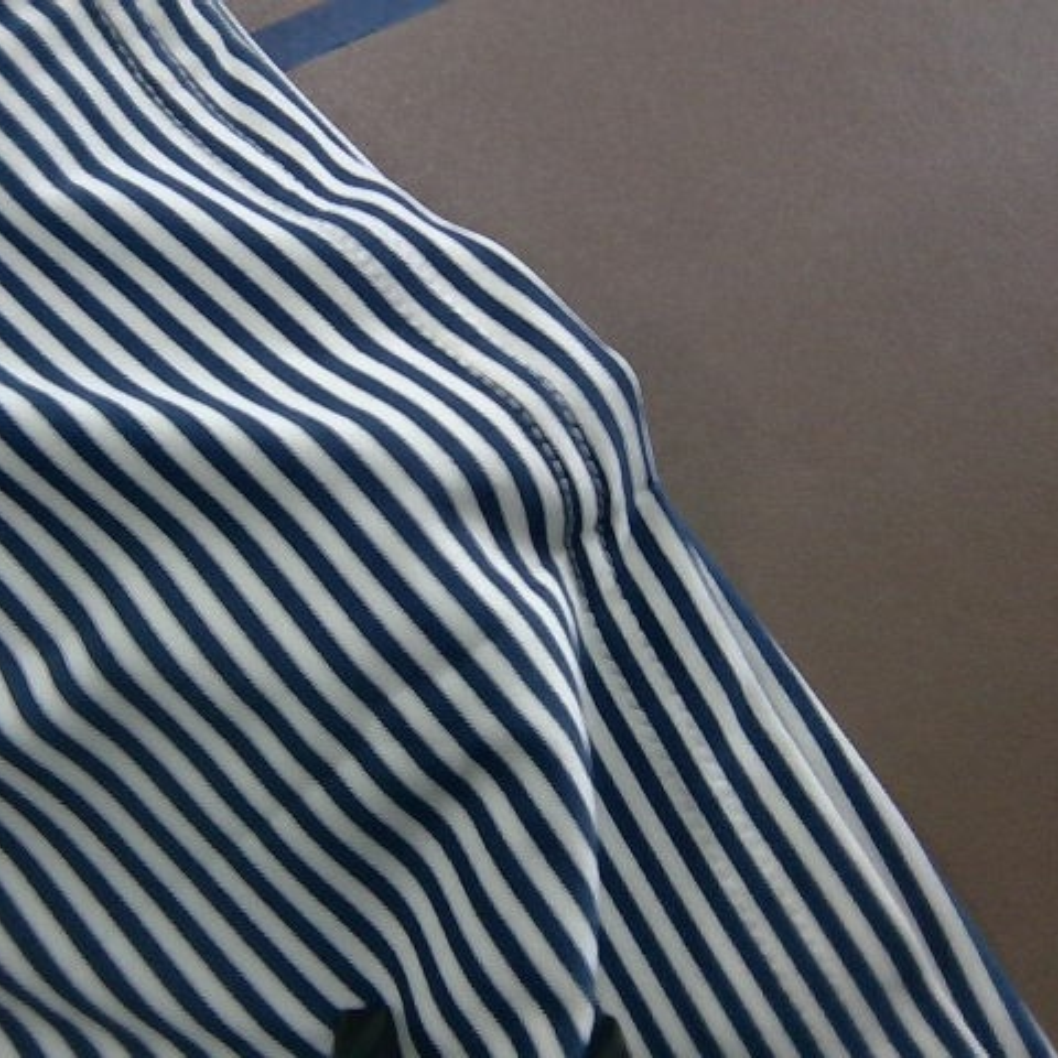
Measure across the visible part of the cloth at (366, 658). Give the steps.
Actual size ≈ 13.9 cm
Opposite edges: (366, 162), (366, 1008)
Size in pixels = 1008 − 162 = 846 px
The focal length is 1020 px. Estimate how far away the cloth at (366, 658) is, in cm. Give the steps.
Distance = focal length × actual size / size in pixels = 1020 × 13.9 / 846 = 16.8 cm
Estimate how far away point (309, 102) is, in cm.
18.6
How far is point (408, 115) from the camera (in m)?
0.185
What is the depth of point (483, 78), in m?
0.187
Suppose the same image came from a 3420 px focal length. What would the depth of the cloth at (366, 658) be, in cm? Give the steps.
Distance = focal length × actual size / size in pixels = 3420 × 13.9 / 846 = 56.2 cm
